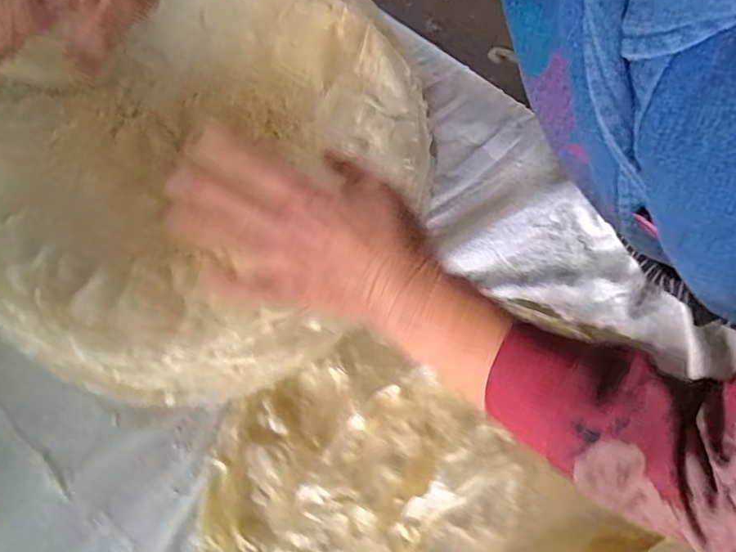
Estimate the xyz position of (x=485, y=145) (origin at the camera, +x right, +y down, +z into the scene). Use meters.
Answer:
(0.108, -0.117, 0.506)

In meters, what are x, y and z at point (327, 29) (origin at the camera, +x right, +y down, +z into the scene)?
(-0.031, -0.201, 0.477)

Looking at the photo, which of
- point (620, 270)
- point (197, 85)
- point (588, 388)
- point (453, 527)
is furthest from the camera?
point (197, 85)

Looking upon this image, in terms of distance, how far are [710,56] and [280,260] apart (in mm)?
244

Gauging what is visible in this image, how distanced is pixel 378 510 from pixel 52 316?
26.9 centimetres

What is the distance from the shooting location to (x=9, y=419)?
443 millimetres

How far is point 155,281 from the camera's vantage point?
0.421m

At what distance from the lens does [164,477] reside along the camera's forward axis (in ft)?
1.389

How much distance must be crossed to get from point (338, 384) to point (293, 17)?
0.314 m

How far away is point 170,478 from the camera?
42.2 centimetres

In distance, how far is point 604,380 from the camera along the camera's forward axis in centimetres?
25.5

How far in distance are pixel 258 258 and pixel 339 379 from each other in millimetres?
141

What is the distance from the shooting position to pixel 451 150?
1.674 feet

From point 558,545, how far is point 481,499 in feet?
0.213

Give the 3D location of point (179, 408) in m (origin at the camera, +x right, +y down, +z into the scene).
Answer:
(-0.146, 0.105, 0.436)

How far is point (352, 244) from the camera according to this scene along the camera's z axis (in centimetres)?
32.6

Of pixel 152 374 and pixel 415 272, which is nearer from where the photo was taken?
pixel 415 272

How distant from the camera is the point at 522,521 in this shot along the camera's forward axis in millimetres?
393

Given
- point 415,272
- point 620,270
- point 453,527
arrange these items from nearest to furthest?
1. point 415,272
2. point 453,527
3. point 620,270

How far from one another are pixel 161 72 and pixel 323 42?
149 millimetres

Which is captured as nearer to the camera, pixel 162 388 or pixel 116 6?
pixel 116 6

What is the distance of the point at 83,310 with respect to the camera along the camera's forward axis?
1.333ft

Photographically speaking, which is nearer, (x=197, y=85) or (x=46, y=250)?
(x=46, y=250)
